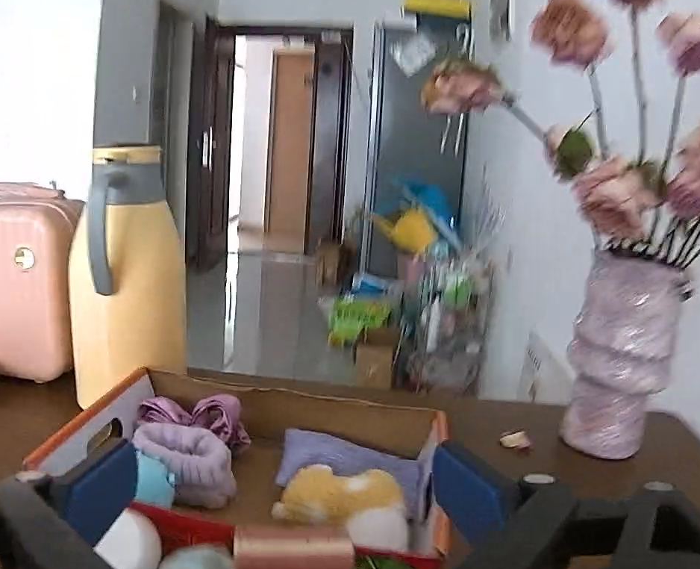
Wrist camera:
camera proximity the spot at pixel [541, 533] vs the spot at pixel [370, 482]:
The spot at pixel [541, 533]
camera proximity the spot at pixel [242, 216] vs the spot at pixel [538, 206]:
The spot at pixel [538, 206]
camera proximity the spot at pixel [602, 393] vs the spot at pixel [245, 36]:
The spot at pixel [602, 393]
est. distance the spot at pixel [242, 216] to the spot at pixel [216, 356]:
2.68 meters
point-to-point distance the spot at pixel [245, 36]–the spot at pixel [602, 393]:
4.63 meters
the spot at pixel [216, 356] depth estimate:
2.77 meters
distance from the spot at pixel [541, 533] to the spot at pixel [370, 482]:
0.37 meters
